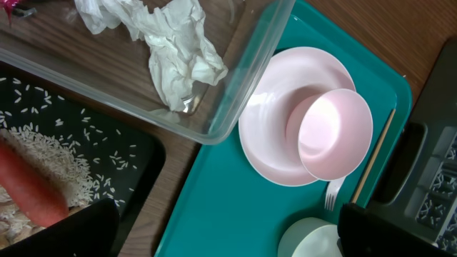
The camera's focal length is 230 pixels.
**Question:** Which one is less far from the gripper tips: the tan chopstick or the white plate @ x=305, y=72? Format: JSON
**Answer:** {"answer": "white plate"}

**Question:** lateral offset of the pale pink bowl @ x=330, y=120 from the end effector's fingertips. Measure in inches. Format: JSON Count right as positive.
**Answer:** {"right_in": 5.9}

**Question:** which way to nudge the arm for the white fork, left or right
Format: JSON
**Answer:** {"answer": "right"}

